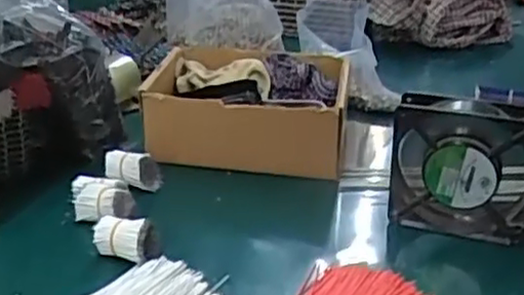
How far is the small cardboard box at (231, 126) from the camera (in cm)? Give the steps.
Endpoints: (140, 101), (345, 119)
Physical size ≈ 23.5 cm
Apparent size = √((345 − 140)² + (119 − 101)²) = 206 px
Focal length ≈ 680 px
Depth = focal length × physical size / apparent size = 680 × 23.5 / 206 = 77.6 cm
